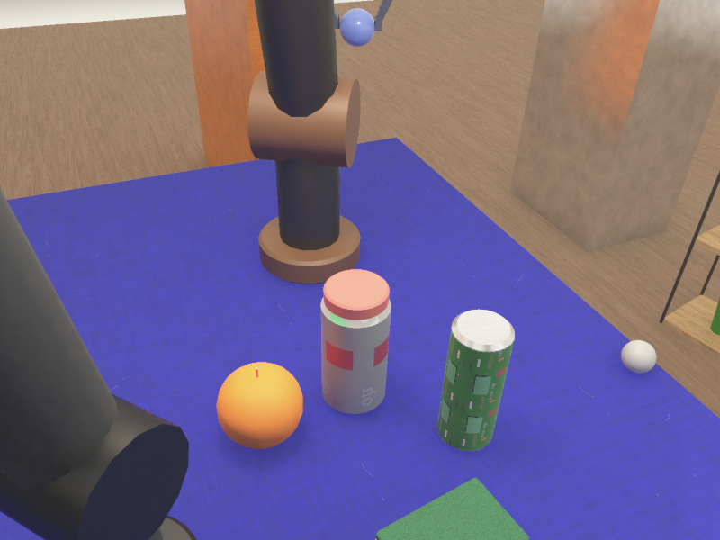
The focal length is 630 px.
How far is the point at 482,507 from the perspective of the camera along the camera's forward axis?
0.493 m

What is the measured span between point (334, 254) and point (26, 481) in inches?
19.66

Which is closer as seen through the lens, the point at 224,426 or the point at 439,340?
the point at 224,426

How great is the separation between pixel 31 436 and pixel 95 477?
0.041 metres

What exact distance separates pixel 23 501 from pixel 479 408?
1.164 ft

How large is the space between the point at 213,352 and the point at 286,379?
153 millimetres

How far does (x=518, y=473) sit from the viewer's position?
56.7cm

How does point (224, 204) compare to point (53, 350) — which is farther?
point (224, 204)

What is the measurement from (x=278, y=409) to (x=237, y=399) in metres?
0.037

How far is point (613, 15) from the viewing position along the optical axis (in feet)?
5.810

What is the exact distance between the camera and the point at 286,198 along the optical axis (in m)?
0.755

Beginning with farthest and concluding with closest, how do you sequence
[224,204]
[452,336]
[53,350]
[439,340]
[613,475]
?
[224,204] → [439,340] → [613,475] → [452,336] → [53,350]

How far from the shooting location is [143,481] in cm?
35.3

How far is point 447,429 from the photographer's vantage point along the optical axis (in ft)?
1.893

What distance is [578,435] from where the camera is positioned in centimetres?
60.5

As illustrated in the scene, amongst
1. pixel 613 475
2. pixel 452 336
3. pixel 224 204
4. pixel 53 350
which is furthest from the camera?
pixel 224 204

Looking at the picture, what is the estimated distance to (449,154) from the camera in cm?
267.1

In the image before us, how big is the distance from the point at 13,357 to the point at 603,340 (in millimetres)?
622

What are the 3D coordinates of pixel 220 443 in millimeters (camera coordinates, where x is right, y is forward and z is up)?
(-130, 586, -162)

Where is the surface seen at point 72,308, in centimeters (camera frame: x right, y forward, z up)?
(-34.0, 73.9, -4.5)

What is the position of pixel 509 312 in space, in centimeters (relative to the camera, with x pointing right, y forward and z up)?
(18.0, 75.3, -5.1)

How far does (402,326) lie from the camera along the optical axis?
728 millimetres
